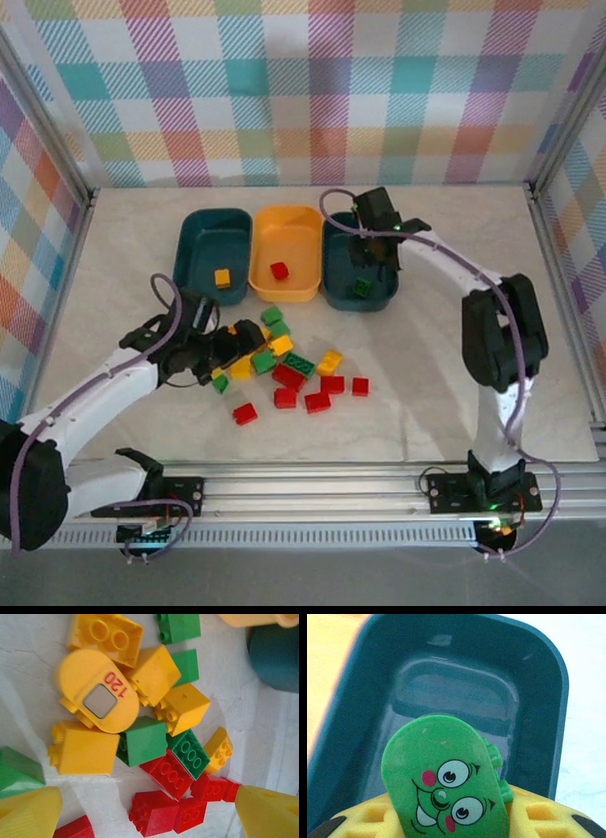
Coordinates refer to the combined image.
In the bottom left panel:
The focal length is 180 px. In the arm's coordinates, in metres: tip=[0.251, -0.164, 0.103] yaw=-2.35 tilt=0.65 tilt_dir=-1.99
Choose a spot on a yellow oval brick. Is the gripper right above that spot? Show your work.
Yellow oval brick: pixel (98, 691)
Where the gripper would land: (105, 760)
Error right in the image ≈ -0.003 m
Error up in the image ≈ 0.051 m
Image right, in the arm's axes = (cos(yaw), sin(yaw)) = (cos(-2.35), sin(-2.35)) = (-0.703, -0.711)
Image up, in the arm's axes = (-sin(yaw), cos(yaw)) = (0.711, -0.703)
Move = error right · image right + error up · image up = -0.003 · (-0.703, -0.711) + 0.051 · (0.711, -0.703) = (0.038, -0.034) m
Target = tip + move = (0.251, -0.164) + (0.038, -0.034) = (0.289, -0.198) m
Distance to move = √(0.038² + (-0.034)²) = 0.051 m
Lined up (within 0.02 m)? 0.051 ≥ 0.02, so no
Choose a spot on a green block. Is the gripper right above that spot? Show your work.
Green block: pixel (142, 740)
Where the gripper would land: (105, 760)
Error right in the image ≈ 0.033 m
Error up in the image ≈ 0.010 m
Image right, in the arm's axes = (cos(yaw), sin(yaw)) = (cos(-2.35), sin(-2.35)) = (-0.703, -0.711)
Image up, in the arm's axes = (-sin(yaw), cos(yaw)) = (0.711, -0.703)
Move = error right · image right + error up · image up = 0.033 · (-0.703, -0.711) + 0.010 · (0.711, -0.703) = (-0.016, -0.030) m
Target = tip + move = (0.251, -0.164) + (-0.016, -0.030) = (0.235, -0.194) m
Distance to move = √((-0.016)² + (-0.030)²) = 0.034 m
Lined up (within 0.02 m)? 0.034 ≥ 0.02, so no
